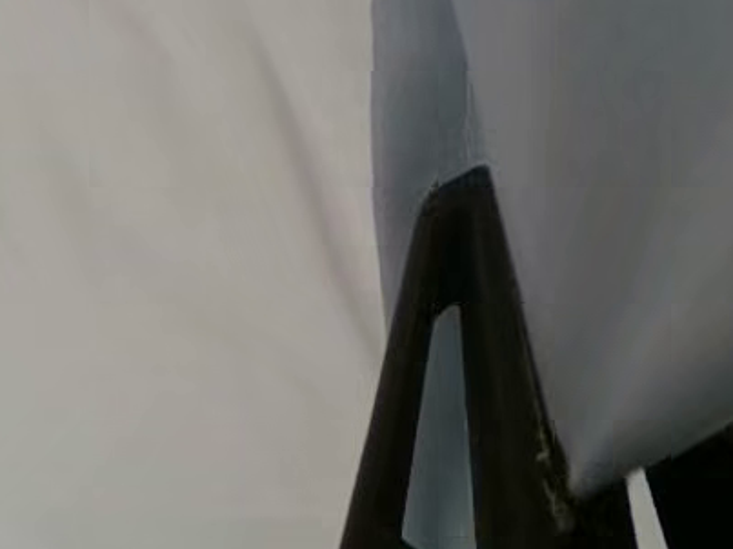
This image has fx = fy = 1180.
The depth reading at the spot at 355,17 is 9.5 in.
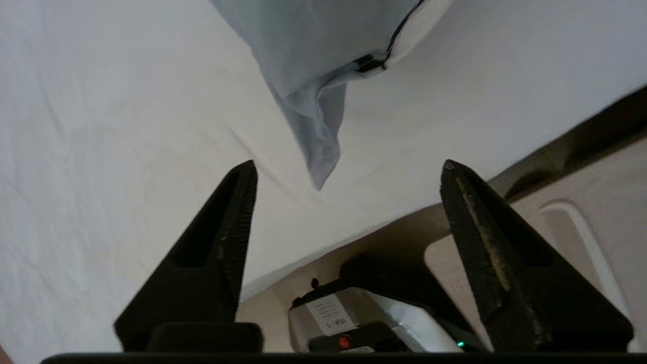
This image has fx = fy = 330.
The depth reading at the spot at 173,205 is 15.8 in.
